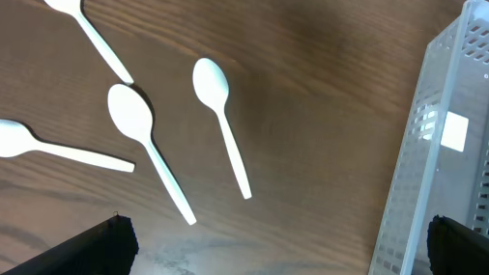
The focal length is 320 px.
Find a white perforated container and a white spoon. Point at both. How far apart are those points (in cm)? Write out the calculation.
White perforated container: pixel (475, 172), depth ~ 38.6 cm
White spoon: pixel (210, 81), depth ~ 35.9 cm
Difference across the image ~ 34.1 cm
Depth difference = 38.6 - 35.9 = 2.7 cm
Distance = sqrt(difference across the image**2 + depth difference**2) = sqrt(34.1**2 + 2.7**2) = 34.2 cm
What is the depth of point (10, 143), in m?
0.320
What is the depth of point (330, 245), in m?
0.348
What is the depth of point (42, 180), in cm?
32.0
